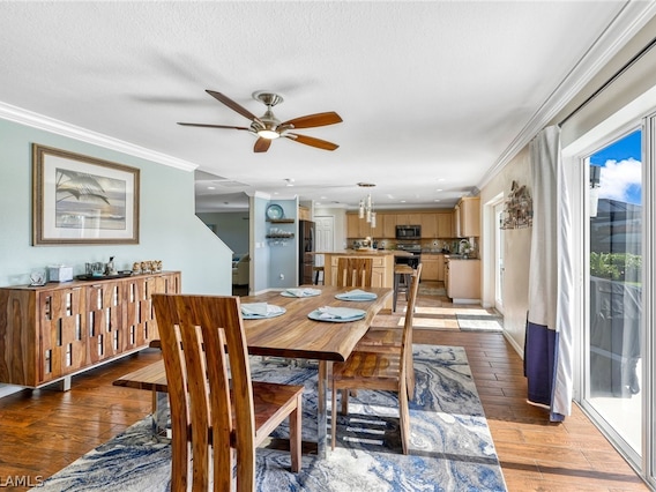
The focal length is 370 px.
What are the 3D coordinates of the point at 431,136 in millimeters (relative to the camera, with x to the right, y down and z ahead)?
(1016, -1071, 3576)

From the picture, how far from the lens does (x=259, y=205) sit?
8015mm

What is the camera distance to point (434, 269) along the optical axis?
10198 mm

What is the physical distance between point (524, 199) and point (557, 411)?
1853mm

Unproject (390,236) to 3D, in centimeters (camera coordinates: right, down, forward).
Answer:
(185, -29, 1070)

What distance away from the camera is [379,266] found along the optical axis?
618 centimetres

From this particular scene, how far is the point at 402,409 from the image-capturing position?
2058 mm

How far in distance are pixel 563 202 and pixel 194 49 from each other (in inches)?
96.0

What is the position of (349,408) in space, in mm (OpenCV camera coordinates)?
(154, 1158, 2608)

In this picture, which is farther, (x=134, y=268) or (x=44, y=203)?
(x=134, y=268)

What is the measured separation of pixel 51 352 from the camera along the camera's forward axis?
2800 mm

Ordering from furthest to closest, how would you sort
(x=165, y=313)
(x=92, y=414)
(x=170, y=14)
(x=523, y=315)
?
(x=523, y=315)
(x=92, y=414)
(x=170, y=14)
(x=165, y=313)

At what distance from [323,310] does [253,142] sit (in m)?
2.37

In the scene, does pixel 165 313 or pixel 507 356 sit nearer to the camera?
pixel 165 313

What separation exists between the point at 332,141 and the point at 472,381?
2.61m

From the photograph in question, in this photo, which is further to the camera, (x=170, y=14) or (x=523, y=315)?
(x=523, y=315)

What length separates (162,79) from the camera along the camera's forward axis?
7.60ft

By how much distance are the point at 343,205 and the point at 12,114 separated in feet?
25.8

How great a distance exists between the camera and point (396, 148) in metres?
4.03

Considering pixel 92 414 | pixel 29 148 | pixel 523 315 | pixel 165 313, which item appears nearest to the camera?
pixel 165 313

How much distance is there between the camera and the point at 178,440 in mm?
1478

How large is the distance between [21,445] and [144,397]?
76cm

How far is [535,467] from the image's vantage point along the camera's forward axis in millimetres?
1930
